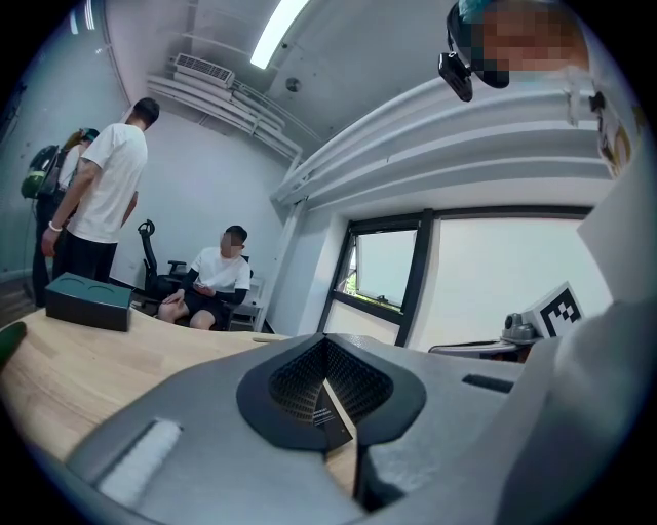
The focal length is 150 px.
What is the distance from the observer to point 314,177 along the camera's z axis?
5.036 feet

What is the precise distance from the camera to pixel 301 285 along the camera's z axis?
175.1 cm

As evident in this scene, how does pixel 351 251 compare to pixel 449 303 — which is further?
pixel 351 251

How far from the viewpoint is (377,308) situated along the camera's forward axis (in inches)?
49.34

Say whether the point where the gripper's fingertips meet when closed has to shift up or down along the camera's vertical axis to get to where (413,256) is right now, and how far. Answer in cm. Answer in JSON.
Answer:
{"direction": "up", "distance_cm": 7.7}

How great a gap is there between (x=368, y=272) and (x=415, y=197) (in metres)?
0.95

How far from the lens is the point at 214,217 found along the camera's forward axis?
6.002ft

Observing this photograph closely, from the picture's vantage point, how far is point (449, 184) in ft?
2.55

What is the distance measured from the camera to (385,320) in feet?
3.87

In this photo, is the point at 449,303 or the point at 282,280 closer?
the point at 449,303

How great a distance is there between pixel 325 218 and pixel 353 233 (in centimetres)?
36.7

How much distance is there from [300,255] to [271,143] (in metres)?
1.75

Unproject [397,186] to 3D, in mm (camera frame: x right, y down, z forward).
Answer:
(559, -588, 1100)

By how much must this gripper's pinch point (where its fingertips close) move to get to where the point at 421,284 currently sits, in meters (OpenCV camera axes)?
(0.660, 0.123, 0.886)

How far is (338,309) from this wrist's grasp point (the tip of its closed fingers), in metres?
1.62

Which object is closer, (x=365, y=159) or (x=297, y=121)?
(x=365, y=159)

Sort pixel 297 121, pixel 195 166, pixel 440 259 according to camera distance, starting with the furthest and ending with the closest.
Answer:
pixel 297 121, pixel 195 166, pixel 440 259

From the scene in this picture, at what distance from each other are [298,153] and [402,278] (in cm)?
218.2

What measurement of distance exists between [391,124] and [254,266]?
2321mm

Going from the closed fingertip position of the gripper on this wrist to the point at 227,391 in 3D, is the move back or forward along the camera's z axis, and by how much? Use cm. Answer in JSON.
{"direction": "back", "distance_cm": 6.1}

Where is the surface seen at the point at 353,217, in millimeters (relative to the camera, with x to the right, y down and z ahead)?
(298, -479, 1713)

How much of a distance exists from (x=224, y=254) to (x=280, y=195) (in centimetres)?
137.9

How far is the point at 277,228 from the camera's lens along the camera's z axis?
7.882ft

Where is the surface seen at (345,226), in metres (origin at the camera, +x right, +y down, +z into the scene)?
(0.211, -0.398, 1.782)

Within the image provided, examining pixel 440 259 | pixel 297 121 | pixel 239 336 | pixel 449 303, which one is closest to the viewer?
pixel 239 336

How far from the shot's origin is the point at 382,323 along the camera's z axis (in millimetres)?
1201

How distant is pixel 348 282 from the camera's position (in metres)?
1.82
